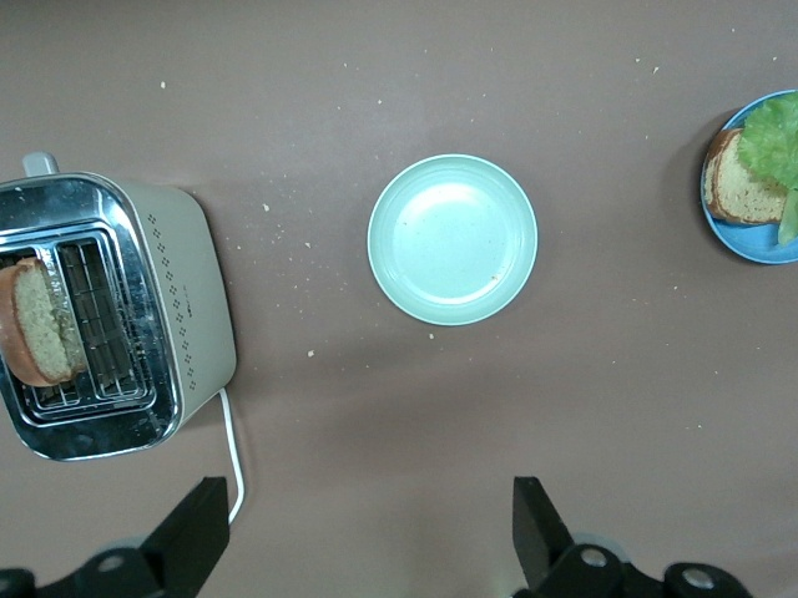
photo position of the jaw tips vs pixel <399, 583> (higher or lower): higher
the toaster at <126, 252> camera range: 40.3 centimeters
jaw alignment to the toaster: 22.2 centimeters to the left; 8.5 centimeters up
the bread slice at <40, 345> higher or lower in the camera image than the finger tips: higher
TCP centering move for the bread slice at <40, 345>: 28.2 centimeters to the left; 0.9 centimeters up
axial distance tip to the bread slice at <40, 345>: 22.2 centimeters
